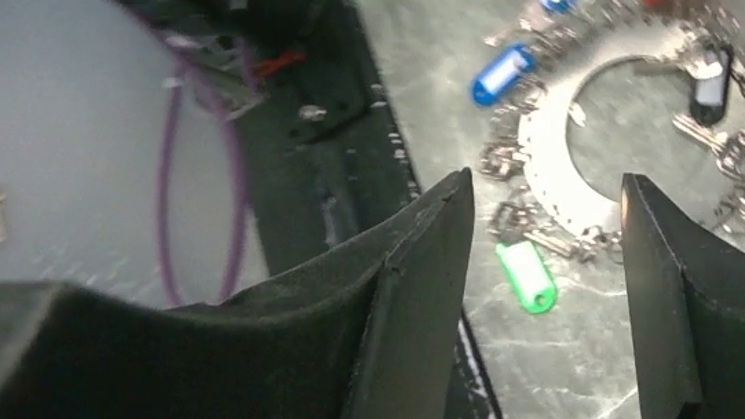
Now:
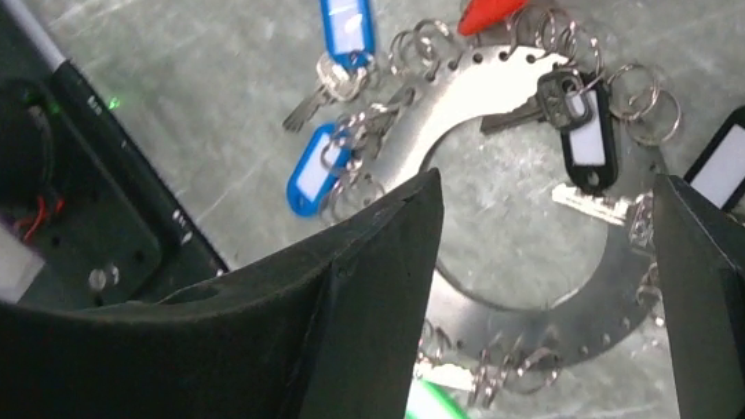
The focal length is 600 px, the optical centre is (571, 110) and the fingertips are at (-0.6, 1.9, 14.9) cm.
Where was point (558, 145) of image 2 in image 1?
[686, 89]
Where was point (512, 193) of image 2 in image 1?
[642, 117]
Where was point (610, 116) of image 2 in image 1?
[730, 76]
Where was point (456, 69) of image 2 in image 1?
[629, 24]
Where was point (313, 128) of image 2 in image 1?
[507, 45]
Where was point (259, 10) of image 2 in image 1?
out of view
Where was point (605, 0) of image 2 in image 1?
[743, 4]
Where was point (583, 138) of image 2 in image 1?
[706, 87]
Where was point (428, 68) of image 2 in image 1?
[609, 20]
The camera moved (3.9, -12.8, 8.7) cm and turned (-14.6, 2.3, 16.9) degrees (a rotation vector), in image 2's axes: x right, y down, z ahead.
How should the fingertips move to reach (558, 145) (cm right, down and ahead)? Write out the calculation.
In image 1: (686, 89)
Lens distortion: small
Without the rotation = (686, 89) rotated by (14.6, -2.3, -16.9) degrees = (632, -97)
Parallax in y = -97 - 145 = -242 px
Pixels from centre = -97 - 110 = -207 px
Depth = (focal length * move down - pixels from centre * move ahead) / parallax = (600 * (-12.8) - (-207) * 8.7) / (-242) = (-7680 - (-1800.9)) / (-242) = -5879.1 / (-242) = 24.3 cm
Right of the camera = (x - centre x) * depth / focal length = (558 - 571) * 24.3 / 600 = -0.5 cm
Down from the camera = (y - centre y) * depth / focal length = (145 - 110) * 24.3 / 600 = 1.4 cm
Offset = (right, down, depth) - fingertips = (-0.5, 1.4, 24.3) - (-0.6, 1.9, 14.9) = (0.1, -0.5, 9.4) cm
Between the fingers? no
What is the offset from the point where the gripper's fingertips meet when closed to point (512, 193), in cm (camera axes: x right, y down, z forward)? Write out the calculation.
In image 1: (642, 117)
Lens distortion: small
Without the rotation = (642, 117) rotated by (14.6, -2.3, -16.9) degrees = (596, -55)
Parallax in y = -55 - 193 = -248 px
Pixels from centre = -55 - 110 = -165 px
Depth = (focal length * move down - pixels from centre * move ahead) / parallax = (600 * (-12.8) - (-165) * 8.7) / (-248) = (-7680 - (-1435.5)) / (-248) = -6244.5 / (-248) = 25.2 cm
Right of the camera = (x - centre x) * depth / focal length = (512 - 571) * 25.2 / 600 = -2.5 cm
Down from the camera = (y - centre y) * depth / focal length = (193 - 110) * 25.2 / 600 = 3.5 cm
Offset = (right, down, depth) - fingertips = (-2.5, 3.5, 25.2) - (-0.6, 1.9, 14.9) = (-1.9, 1.6, 10.3) cm
Between the fingers? no
